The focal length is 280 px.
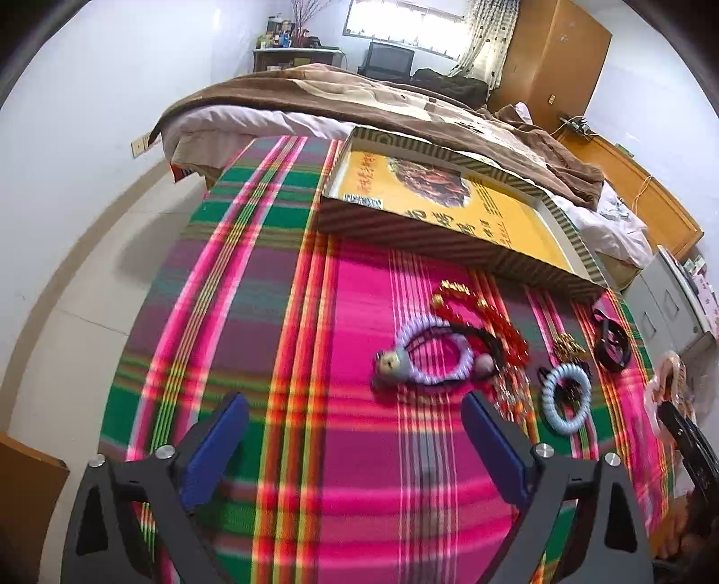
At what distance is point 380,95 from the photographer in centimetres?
83.9

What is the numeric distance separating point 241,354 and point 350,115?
2.308 feet

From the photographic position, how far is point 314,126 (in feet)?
1.788

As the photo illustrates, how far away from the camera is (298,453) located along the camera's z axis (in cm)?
12.1

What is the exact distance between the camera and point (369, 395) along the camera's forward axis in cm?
14.7

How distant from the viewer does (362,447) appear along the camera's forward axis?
12.9 cm

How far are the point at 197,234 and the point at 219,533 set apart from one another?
8.39 inches

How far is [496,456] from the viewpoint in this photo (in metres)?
0.076

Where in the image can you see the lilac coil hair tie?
(431, 355)

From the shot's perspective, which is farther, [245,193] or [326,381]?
[245,193]

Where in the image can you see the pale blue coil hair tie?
(566, 397)

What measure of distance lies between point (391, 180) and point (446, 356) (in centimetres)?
22.2

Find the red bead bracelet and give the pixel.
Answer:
[489,319]

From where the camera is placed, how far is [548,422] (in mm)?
151

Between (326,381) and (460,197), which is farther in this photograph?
(460,197)

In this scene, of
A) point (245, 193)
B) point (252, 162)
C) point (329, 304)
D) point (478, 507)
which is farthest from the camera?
point (252, 162)

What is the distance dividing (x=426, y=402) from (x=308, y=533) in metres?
0.096

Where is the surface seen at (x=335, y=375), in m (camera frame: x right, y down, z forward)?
(-0.012, 0.034, 0.150)

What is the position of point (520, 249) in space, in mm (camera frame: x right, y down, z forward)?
(183, -73, 264)

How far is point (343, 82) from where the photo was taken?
87.1 cm
